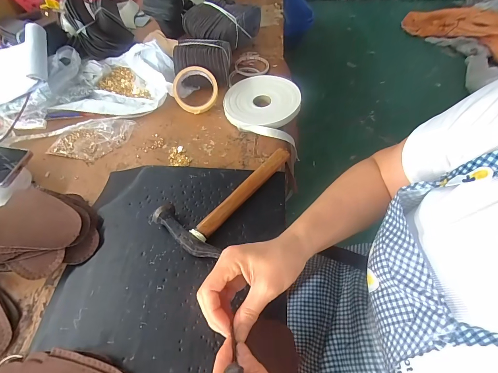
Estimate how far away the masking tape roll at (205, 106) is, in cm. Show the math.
Endpoints: (195, 65), (195, 114)
Physical span ≈ 10.6 cm
Apparent span = 114 - 65 = 49 px
Focal length ≈ 280 px
Distance = focal length × physical span / apparent span = 280 × 10.6 / 49 = 60.6 cm
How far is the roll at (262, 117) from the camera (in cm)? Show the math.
Endpoints: (294, 83), (294, 160)
Physical span ≈ 16.4 cm
Apparent span = 160 - 83 = 77 px
Distance = focal length × physical span / apparent span = 280 × 16.4 / 77 = 59.6 cm
